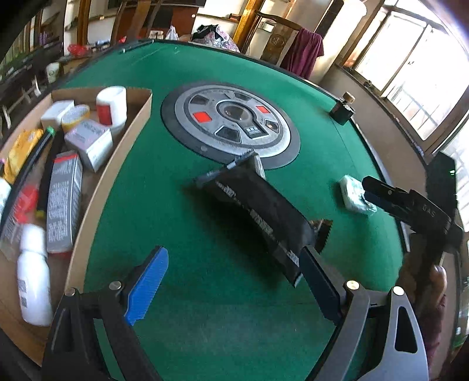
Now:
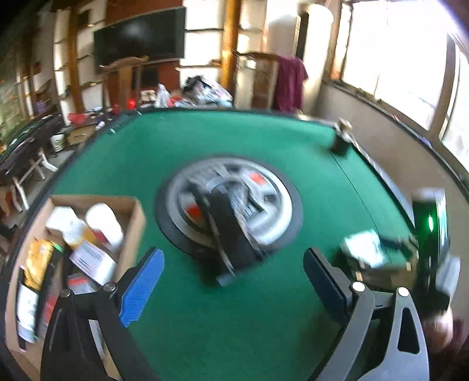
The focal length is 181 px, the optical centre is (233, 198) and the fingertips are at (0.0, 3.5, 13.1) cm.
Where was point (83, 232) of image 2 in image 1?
[83, 113]
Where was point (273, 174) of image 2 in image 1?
[277, 112]
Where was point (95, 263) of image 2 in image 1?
[92, 136]
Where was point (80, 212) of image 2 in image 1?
[82, 103]
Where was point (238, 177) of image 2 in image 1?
[246, 104]
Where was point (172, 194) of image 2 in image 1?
[181, 100]
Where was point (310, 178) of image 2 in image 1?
[309, 126]
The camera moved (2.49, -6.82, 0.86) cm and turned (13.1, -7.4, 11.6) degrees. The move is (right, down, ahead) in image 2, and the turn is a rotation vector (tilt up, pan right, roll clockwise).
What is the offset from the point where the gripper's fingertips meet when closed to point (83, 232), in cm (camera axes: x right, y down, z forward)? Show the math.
Same point in image 1: (83, 113)
Lens distortion: too large to triangulate
Depth ≈ 16.0 cm
Right of the camera ≈ -18.4 cm
Down from the camera ≈ 4.2 cm
Offset = (right, down, depth) - fingertips = (-18.4, 4.2, 16.0) - (0.0, 3.5, 13.1) = (-18.4, 0.7, 2.9) cm
Would the fingertips close on that exact spot? no
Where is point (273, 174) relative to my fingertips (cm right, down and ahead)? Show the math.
Same point in image 1: (277, 112)
Lens distortion: too large to triangulate
Depth ≈ 32.5 cm
Right of the camera = (x - centre x) × depth / focal length = (273 - 233) × 32.5 / 181 = 7.2 cm
Down from the camera = (y - centre y) × depth / focal length = (174 - 198) × 32.5 / 181 = -4.3 cm
Offset = (right, down, depth) - fingertips = (7.2, -4.3, 32.5) - (0.0, 3.5, 13.1) = (7.2, -7.8, 19.4) cm
Would the fingertips close on that exact spot? no
